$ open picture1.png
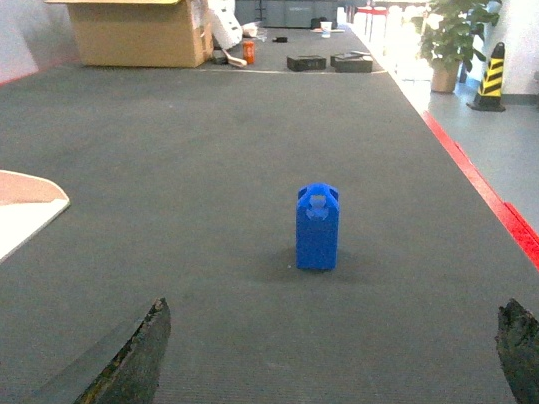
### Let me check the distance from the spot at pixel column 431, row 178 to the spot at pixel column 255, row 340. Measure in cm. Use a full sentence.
The straight-line distance between the spot at pixel column 431, row 178 and the spot at pixel column 255, row 340 is 46.1 centimetres.

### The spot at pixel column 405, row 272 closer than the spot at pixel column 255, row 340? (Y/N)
N.

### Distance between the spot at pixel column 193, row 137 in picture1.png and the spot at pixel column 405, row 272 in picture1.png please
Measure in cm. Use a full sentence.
From the spot at pixel column 193, row 137 in picture1.png to the spot at pixel column 405, row 272 in picture1.png it is 58.2 centimetres.

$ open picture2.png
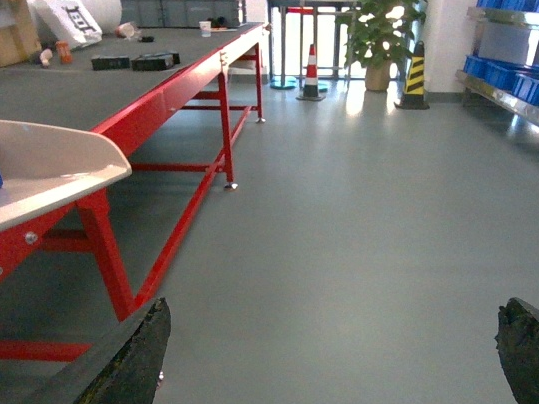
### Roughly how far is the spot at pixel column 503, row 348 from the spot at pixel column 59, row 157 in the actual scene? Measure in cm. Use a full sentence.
The spot at pixel column 59, row 157 lies at a distance from the spot at pixel column 503, row 348 of about 34.4 centimetres.

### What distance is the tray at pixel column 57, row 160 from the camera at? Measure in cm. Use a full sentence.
The estimated depth of the tray at pixel column 57, row 160 from the camera is 33.8 centimetres.

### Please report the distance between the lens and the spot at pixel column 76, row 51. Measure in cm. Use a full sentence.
The z-distance from the camera to the spot at pixel column 76, row 51 is 205.7 centimetres.

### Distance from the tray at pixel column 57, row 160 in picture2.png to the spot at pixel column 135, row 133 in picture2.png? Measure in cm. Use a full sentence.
The distance separating the spot at pixel column 135, row 133 in picture2.png and the tray at pixel column 57, row 160 in picture2.png is roughly 72.2 centimetres.

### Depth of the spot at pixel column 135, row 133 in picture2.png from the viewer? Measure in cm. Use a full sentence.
The distance between the lens and the spot at pixel column 135, row 133 in picture2.png is 102.7 centimetres.

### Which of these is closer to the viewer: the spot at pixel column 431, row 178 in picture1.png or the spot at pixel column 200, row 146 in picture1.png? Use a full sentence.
Out of the spot at pixel column 431, row 178 in picture1.png and the spot at pixel column 200, row 146 in picture1.png, closest to the camera is the spot at pixel column 431, row 178 in picture1.png.

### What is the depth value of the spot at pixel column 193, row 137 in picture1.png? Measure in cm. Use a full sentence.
Measured from the camera, the spot at pixel column 193, row 137 in picture1.png is 87.8 centimetres away.

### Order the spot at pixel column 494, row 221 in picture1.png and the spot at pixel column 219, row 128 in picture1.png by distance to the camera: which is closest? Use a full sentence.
Depth-wise, of the spot at pixel column 494, row 221 in picture1.png and the spot at pixel column 219, row 128 in picture1.png, the nearer is the spot at pixel column 494, row 221 in picture1.png.

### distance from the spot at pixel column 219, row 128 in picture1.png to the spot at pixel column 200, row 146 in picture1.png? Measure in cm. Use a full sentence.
The distance of the spot at pixel column 219, row 128 in picture1.png from the spot at pixel column 200, row 146 in picture1.png is about 11.8 centimetres.

